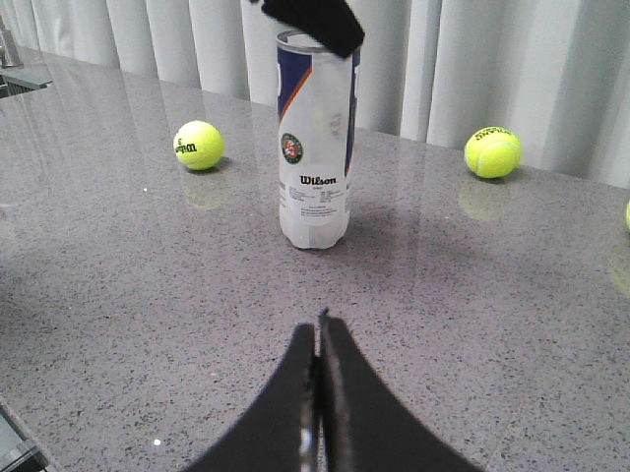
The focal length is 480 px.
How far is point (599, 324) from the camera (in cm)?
40.8
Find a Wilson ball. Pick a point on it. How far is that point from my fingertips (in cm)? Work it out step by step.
Where the fingertips would meet: pixel (324, 357), depth: about 11.7 cm
Wilson ball: pixel (198, 143), depth: about 65.5 cm
Ahead = object depth - fingertip depth = 65.5 - 11.7 = 53.8 cm
Right of the fingertips: about -15.6 cm
Down from the fingertips: about -14.2 cm
Straight-line distance = sqrt(ahead^2 + right^2 + down^2) = sqrt(53.8^2 + (-15.6)^2 + (-14.2)^2) = 57.8 cm
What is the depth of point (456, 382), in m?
0.36
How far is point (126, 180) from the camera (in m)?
0.67
